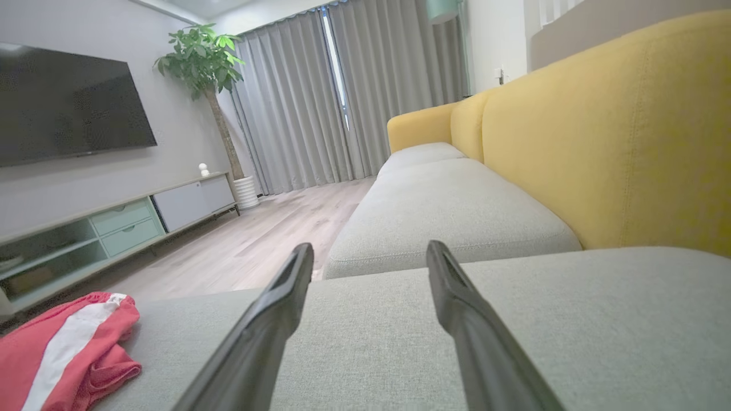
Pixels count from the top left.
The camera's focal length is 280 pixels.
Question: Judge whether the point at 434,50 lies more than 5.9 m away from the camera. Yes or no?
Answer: No

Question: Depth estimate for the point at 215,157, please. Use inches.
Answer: Close to 126.4 in.

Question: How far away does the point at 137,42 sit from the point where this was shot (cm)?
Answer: 243.9 cm, roughly.

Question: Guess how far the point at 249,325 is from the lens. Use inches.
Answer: It's 2.8 in away.

